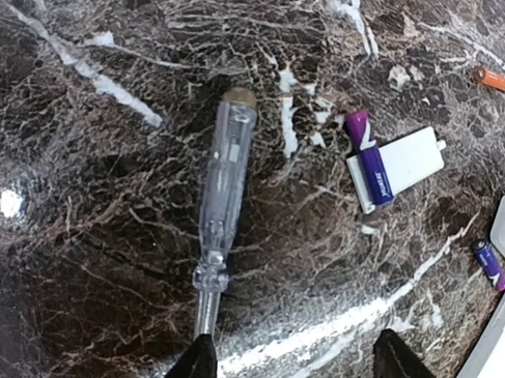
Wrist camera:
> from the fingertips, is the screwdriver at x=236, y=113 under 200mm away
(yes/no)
yes
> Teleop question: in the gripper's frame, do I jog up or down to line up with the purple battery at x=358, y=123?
up
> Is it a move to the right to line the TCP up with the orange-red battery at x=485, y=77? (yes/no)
yes
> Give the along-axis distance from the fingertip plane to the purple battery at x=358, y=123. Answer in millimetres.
84
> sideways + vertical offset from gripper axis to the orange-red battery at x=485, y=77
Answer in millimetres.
right 125, then up 54
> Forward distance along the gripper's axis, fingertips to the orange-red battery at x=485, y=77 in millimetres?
146
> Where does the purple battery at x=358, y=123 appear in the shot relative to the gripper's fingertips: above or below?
above
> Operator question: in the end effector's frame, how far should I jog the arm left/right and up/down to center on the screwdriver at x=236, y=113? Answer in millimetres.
left 22, then up 50
